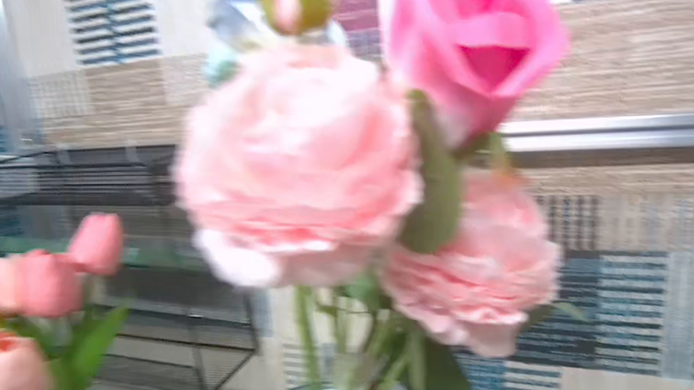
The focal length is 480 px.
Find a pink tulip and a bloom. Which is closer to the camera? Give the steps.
Pink tulip: pixel (12, 376), depth ≈ 26.3 cm
Bloom: pixel (469, 287), depth ≈ 18.0 cm
Depths: 18.0 < 26.3
Closer: bloom
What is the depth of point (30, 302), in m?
0.33
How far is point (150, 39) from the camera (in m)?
0.68
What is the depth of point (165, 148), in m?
0.68
